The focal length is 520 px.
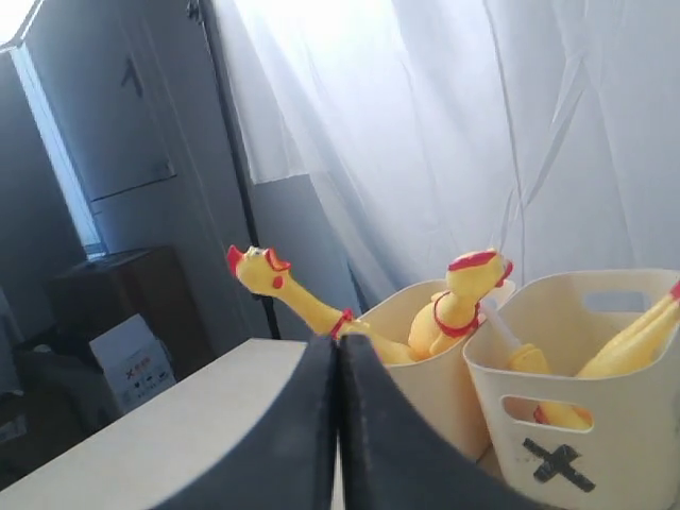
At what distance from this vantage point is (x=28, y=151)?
7.523 ft

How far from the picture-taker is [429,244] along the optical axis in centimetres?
99.7

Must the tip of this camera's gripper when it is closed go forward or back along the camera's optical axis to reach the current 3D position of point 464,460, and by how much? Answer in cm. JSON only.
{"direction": "back", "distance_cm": 5.1}

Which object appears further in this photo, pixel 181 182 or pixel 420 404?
pixel 181 182

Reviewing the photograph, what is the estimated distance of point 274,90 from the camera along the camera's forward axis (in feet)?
3.82

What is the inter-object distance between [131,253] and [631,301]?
1816 mm

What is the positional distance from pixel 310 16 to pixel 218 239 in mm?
1002

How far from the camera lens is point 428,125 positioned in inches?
36.02

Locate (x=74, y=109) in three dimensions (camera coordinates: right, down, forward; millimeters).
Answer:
(-1144, -532, 2296)

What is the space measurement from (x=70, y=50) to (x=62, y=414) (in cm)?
143.3

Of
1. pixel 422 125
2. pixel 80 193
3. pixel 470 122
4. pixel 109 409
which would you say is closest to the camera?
pixel 470 122

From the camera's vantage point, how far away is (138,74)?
1.90 meters

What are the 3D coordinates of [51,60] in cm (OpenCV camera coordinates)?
(-124.5, -74.9, 229.6)

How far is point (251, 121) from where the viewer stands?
133.0 cm

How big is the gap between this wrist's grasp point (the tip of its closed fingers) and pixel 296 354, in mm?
915

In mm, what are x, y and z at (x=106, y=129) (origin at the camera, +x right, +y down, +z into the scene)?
(-950, -424, 2166)

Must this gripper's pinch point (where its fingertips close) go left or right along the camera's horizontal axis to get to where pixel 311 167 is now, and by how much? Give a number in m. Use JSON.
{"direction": "left", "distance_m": 0.059}

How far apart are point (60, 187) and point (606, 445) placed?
2456 millimetres

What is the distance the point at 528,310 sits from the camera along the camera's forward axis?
0.63 m

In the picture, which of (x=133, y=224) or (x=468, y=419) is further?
(x=133, y=224)

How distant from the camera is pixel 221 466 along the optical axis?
69 millimetres

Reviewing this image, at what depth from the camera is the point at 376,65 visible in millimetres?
961

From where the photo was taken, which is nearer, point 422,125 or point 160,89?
point 422,125

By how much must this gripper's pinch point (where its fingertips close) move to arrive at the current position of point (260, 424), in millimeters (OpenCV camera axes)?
(-11, -2, -40)

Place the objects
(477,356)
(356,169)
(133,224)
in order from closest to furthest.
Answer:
(477,356), (356,169), (133,224)

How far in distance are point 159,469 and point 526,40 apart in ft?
2.64

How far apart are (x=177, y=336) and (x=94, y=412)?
1.144 ft
